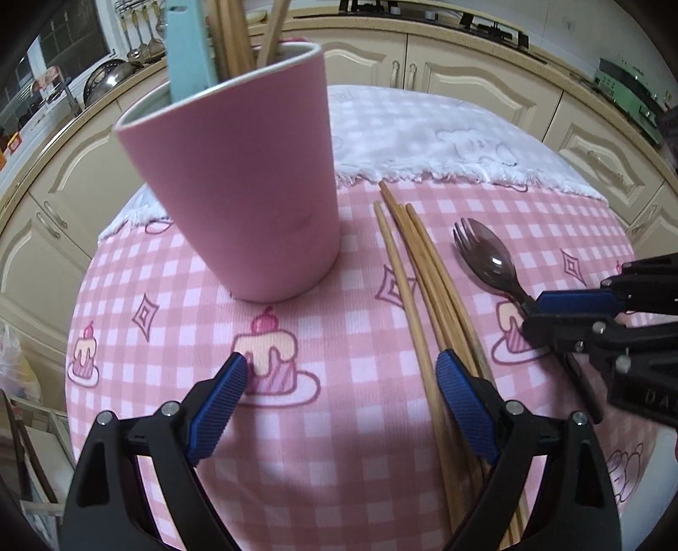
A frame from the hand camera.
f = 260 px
The direct distance between the pink checked cloth seen at (339, 424) and the pink cup seen at (237, 182) works out to 10.6 cm.
From the viewpoint of this photo, the pink cup seen at (237, 182) is 7.0 cm away.
The pink checked cloth seen at (339, 424) appears at a camera distance of 10.7 cm.
Comparing the point at (482, 131) with the point at (163, 237), the nearer to the camera is the point at (163, 237).
Along the camera's viewing axis, the point at (383, 392) is 11.4 cm out.
Relative to the camera, the point at (325, 199) sits at a depth of 10.7 cm.
